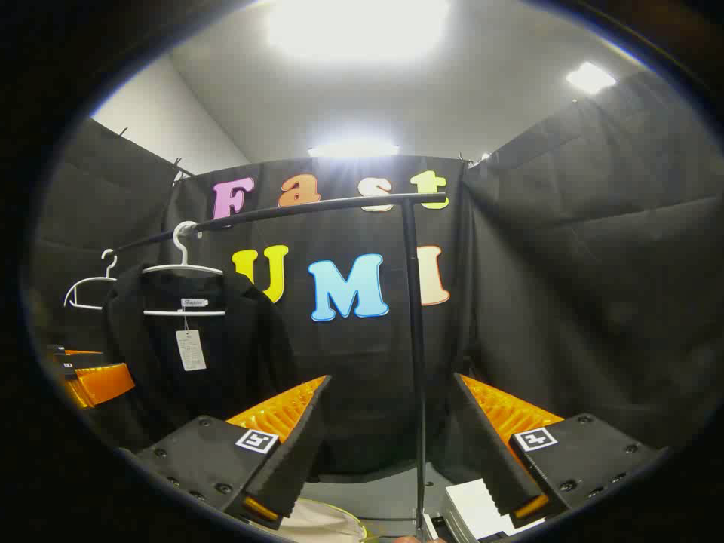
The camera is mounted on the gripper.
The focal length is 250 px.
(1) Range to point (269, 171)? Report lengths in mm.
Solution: around 1195 mm
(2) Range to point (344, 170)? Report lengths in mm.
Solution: around 1211 mm
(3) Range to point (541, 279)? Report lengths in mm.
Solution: around 654 mm
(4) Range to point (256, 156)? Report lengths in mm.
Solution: around 3091 mm
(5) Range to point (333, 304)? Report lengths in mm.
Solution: around 987 mm
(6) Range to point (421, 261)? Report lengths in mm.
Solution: around 1022 mm
